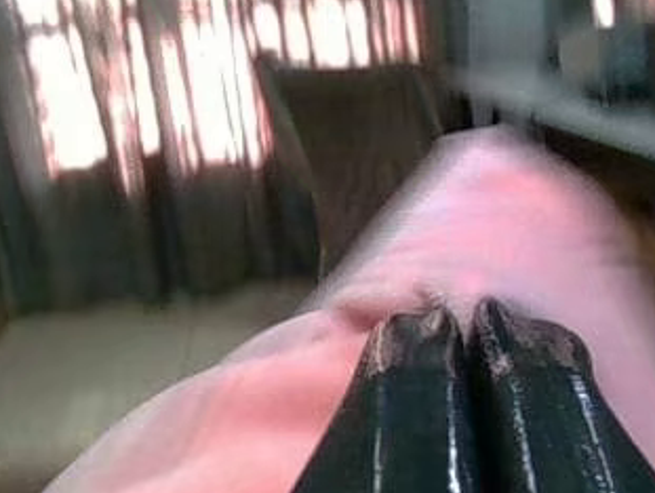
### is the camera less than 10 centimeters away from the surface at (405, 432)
Yep.

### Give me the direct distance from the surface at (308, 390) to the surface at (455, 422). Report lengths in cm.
4.9 centimeters.

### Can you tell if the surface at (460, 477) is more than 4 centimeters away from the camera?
Yep.

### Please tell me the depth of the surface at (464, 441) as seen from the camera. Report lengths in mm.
69 millimeters.

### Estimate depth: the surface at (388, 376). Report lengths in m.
0.076 meters.

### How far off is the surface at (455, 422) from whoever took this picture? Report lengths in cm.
7.0 centimeters.

